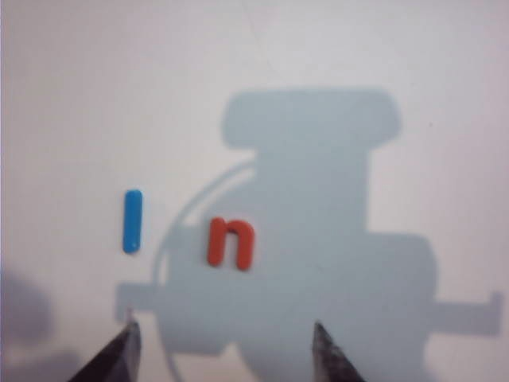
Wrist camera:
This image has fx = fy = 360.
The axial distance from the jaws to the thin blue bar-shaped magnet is 9.0 centimetres.
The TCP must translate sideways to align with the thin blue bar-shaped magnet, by 5.7 centimetres left.
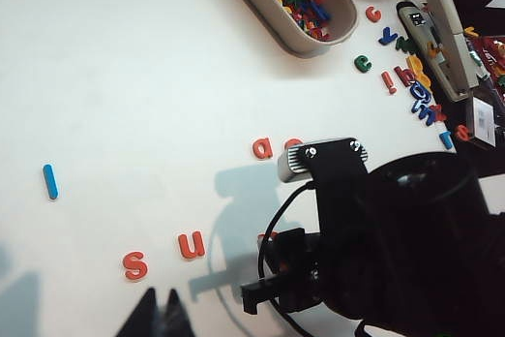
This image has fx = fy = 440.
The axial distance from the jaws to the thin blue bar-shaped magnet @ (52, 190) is 25.2 centimetres.
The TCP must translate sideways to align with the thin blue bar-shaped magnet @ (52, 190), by 12.8 centimetres left.
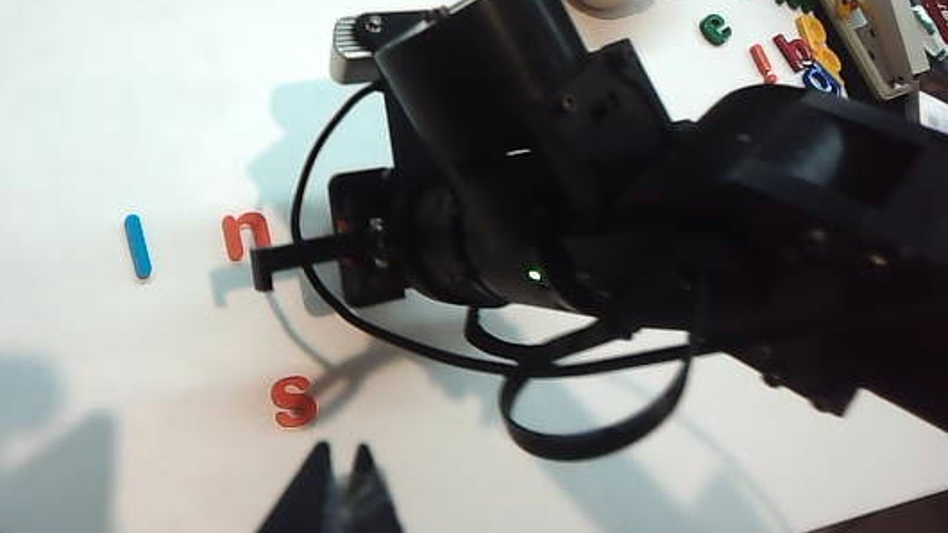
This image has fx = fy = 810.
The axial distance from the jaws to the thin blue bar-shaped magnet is 26.0 centimetres.
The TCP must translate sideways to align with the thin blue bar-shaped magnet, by 13.1 centimetres left.
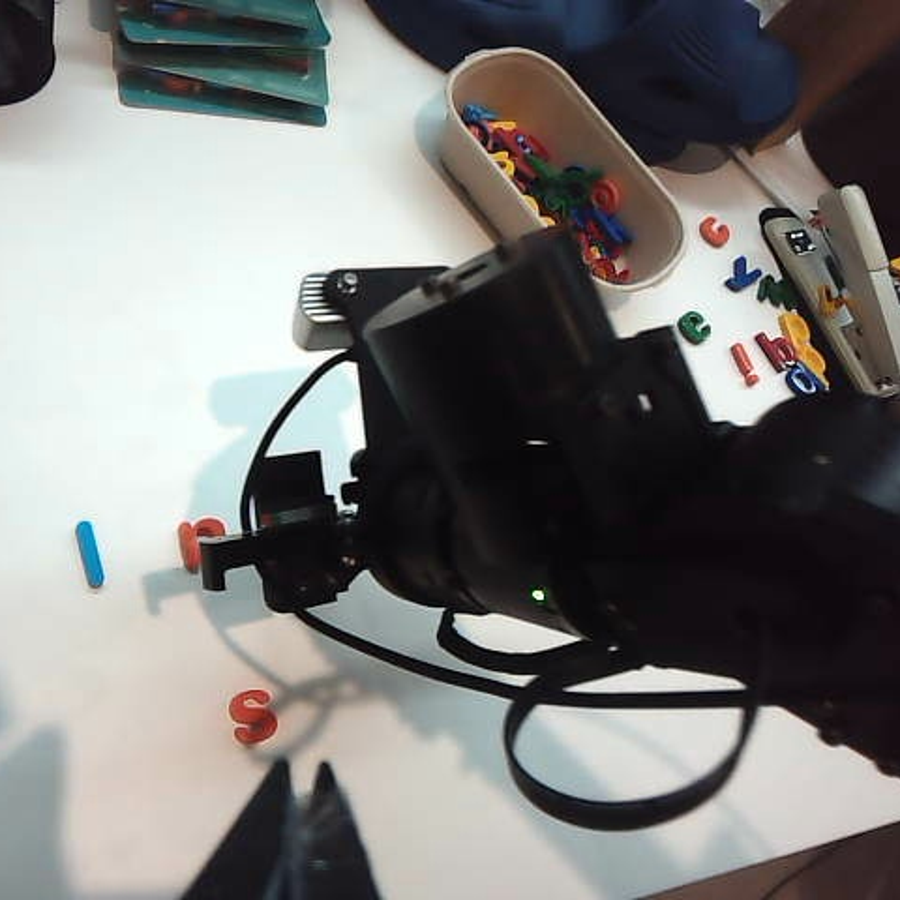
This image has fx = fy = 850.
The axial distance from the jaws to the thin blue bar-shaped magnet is 26.3 centimetres.
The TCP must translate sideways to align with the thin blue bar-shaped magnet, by 13.2 centimetres left.
